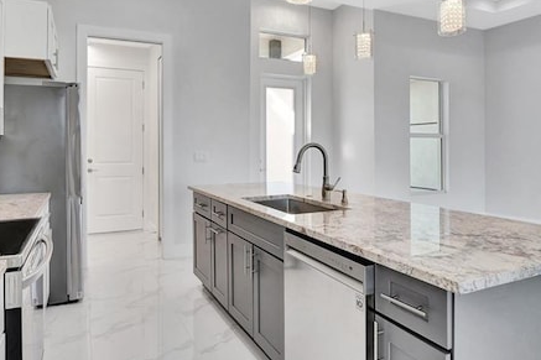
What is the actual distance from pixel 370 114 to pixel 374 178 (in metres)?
0.90

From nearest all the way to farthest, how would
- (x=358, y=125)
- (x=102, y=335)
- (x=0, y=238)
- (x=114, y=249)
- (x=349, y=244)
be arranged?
(x=349, y=244) → (x=0, y=238) → (x=102, y=335) → (x=114, y=249) → (x=358, y=125)

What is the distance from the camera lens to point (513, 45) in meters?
5.93

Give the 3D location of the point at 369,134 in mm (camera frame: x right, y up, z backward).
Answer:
(1396, 657, -5519)

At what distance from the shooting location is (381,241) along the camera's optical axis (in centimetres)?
140

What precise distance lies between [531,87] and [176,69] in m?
5.10

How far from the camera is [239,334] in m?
2.58

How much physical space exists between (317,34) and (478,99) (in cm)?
285

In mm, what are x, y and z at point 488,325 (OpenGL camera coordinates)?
(627, -417, -1175)

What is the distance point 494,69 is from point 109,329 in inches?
255

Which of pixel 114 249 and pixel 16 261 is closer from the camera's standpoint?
pixel 16 261

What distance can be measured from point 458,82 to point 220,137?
408 cm

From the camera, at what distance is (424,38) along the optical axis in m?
5.79

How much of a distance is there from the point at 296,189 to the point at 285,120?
3.21m

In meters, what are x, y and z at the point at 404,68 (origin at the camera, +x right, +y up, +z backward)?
(1.95, 1.63, -5.64)

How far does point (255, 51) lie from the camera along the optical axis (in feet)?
18.2

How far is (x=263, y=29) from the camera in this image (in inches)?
217

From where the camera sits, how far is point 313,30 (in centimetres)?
590

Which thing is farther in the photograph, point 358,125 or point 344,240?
point 358,125

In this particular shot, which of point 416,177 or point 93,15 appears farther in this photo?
point 416,177

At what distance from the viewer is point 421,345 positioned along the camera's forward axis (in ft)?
3.86

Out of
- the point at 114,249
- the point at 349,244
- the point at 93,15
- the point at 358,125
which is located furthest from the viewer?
the point at 358,125

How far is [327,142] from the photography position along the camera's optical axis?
242 inches
